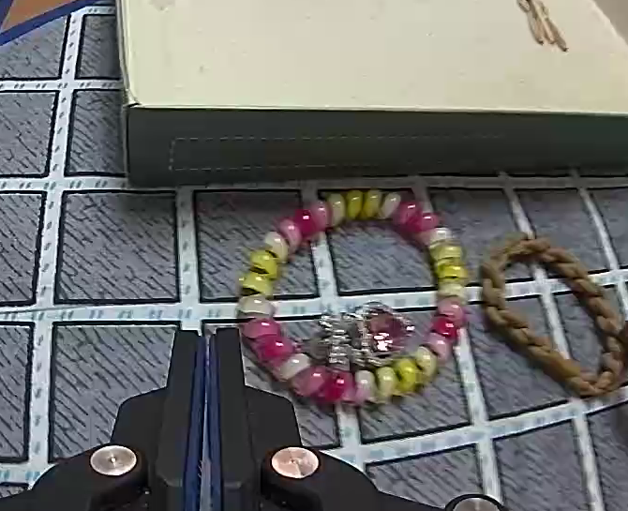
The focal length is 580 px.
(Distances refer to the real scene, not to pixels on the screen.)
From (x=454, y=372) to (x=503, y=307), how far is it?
0.028 m

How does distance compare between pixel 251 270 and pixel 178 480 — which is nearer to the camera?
pixel 178 480

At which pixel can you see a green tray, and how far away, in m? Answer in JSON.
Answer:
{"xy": [431, 143], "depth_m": 0.179}

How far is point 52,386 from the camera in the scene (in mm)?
133

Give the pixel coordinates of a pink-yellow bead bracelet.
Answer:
(351, 298)

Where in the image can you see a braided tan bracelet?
(548, 312)

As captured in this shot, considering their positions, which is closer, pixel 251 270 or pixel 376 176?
pixel 251 270

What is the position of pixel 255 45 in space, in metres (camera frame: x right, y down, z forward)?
(-0.021, -0.079, 0.207)

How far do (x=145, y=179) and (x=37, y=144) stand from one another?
0.039m

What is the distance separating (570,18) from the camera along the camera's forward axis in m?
0.289

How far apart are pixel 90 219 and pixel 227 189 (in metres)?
0.043

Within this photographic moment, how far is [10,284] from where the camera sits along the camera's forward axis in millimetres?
142

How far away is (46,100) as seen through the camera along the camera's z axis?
17.4 centimetres

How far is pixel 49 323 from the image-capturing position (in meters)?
0.140

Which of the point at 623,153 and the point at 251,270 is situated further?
the point at 623,153

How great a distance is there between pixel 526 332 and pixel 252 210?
93mm

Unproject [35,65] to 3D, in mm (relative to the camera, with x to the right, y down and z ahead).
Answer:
(-98, -67, 181)

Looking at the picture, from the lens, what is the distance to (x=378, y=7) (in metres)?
0.237

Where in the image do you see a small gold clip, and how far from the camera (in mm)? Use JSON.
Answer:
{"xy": [539, 12], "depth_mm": 273}

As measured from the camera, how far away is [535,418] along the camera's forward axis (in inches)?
6.42

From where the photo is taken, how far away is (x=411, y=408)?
155mm
